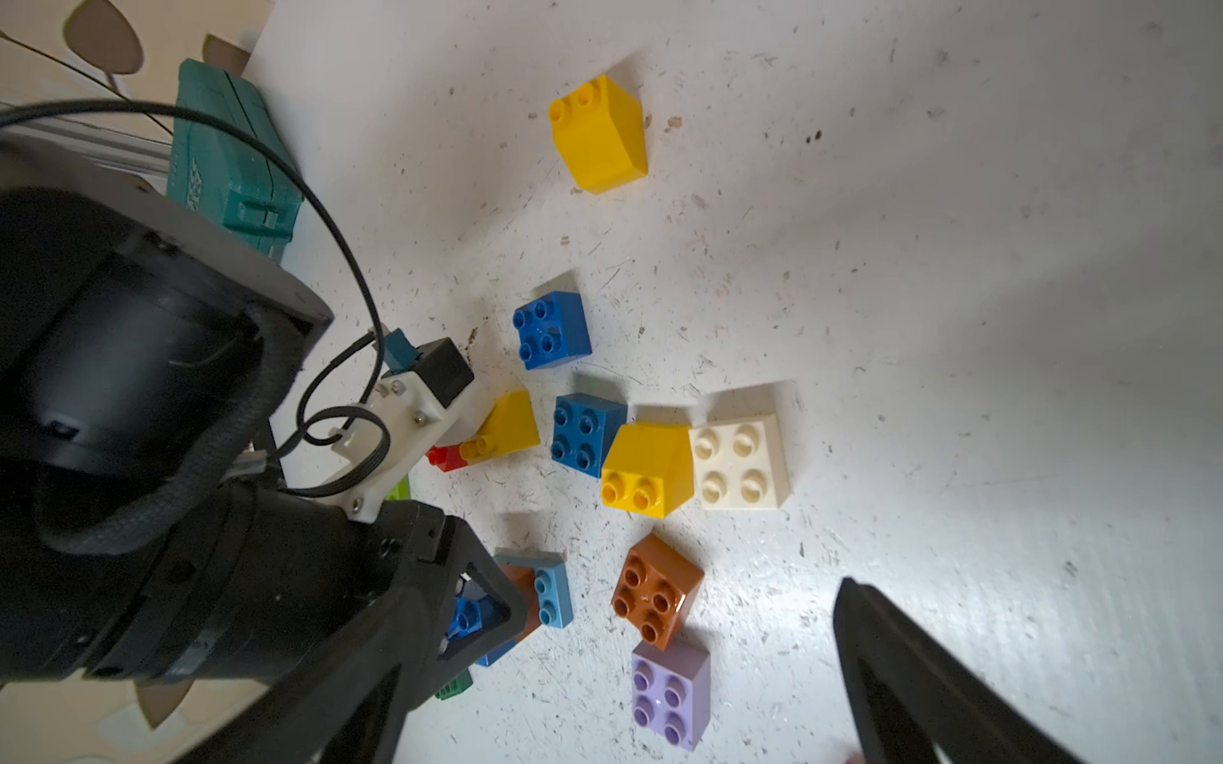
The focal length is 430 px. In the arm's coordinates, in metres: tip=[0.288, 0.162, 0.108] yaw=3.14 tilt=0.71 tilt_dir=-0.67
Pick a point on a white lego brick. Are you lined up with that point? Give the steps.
White lego brick: pixel (741, 473)
Spot straight below the gripper: (744, 507)
Error right in the image ≈ -0.002 m
Error up in the image ≈ 0.012 m
Image right, in the arm's axes = (cos(yaw), sin(yaw)) = (cos(3.14), sin(3.14)) = (-1.000, 0.002)
Image up, in the arm's axes = (-sin(yaw), cos(yaw)) = (-0.002, -1.000)
Move = error right · image right + error up · image up = -0.002 · (-1.000, 0.002) + 0.012 · (-0.002, -1.000) = (0.002, -0.012) m
New position = tip + move = (0.288, 0.162) + (0.002, -0.012) = (0.290, 0.150) m
Length of the move = √(0.002² + (-0.012)²) = 0.012 m
Lined up (within 0.02 m)? 0.012 < 0.02, so yes
